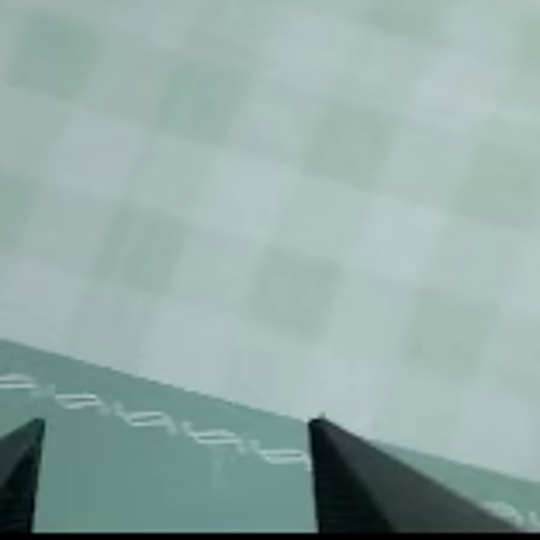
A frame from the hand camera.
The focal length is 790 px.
Looking at this photo, what's the depth of the surface at (347, 309) (cm)?

The depth is 39.1 cm.

I'd like the distance from the camera to the surface at (77, 174). [cm]

About 38.3 cm.

In three-dimensional space, how far apart are the surface at (524, 382) and the surface at (375, 268) (cm)?

That's roughly 8.9 cm.

depth from camera for the surface at (524, 382)
[cm]

Somewhere near 39.7 cm.

Please report the distance between the lens and the surface at (299, 143). [cm]

39.2 cm or so.

Roughly how far is the surface at (299, 143) from the surface at (77, 174) in the actual scene (cm)?

Just about 10.9 cm.

How far is the surface at (327, 188) from the surface at (496, 462) (cm)?

Straight line: 15.4 cm.

